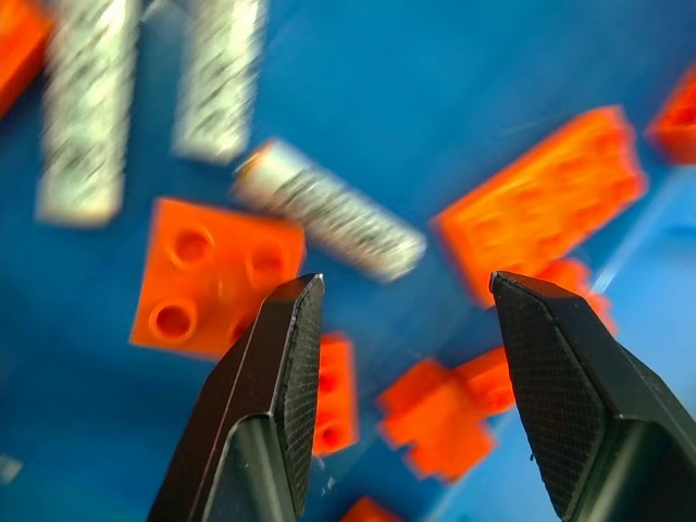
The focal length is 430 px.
By my estimate, the surface at (301, 100) is 10.5 centimetres from the camera.
From the camera's viewpoint, the closer of the surface at (468, 146) and the surface at (269, 447) is the surface at (269, 447).
From where the picture was taken, the surface at (448, 17) is about 11.7 centimetres away.
